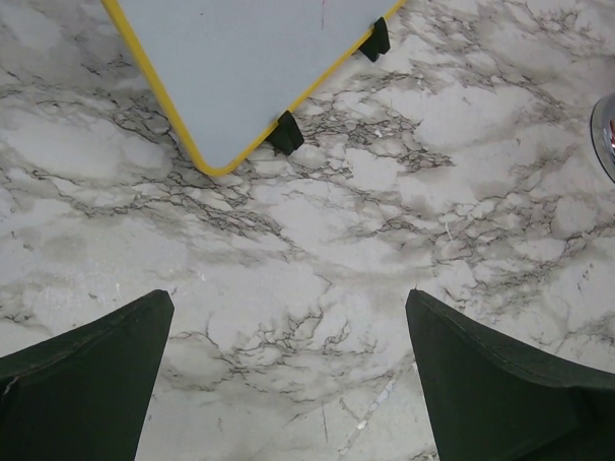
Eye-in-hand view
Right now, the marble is 32 centimetres from the gripper tips.
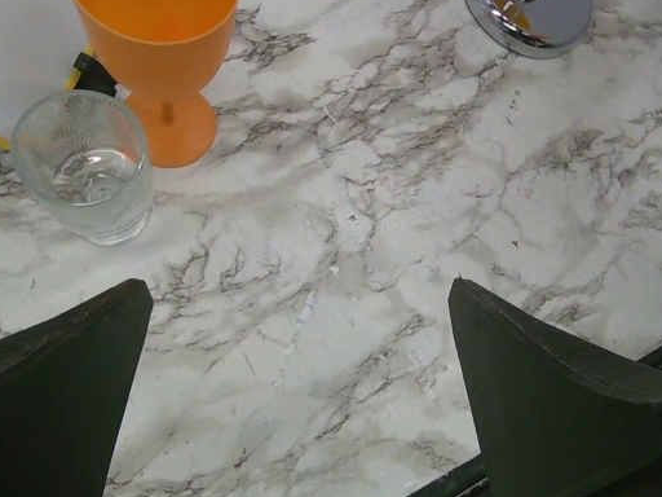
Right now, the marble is 32 centimetres from the gripper tips.
